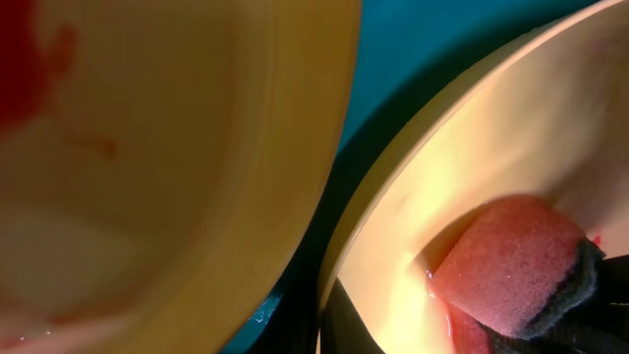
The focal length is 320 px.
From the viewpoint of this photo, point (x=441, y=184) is 4.0 inches away.
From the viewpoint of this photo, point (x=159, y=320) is 3.4 inches away.
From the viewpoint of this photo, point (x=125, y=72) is 2.6 inches away.
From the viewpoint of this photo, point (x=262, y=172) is 3.2 inches away.
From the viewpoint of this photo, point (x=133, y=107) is 2.7 inches away.
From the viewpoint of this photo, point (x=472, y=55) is 3.5 inches away.
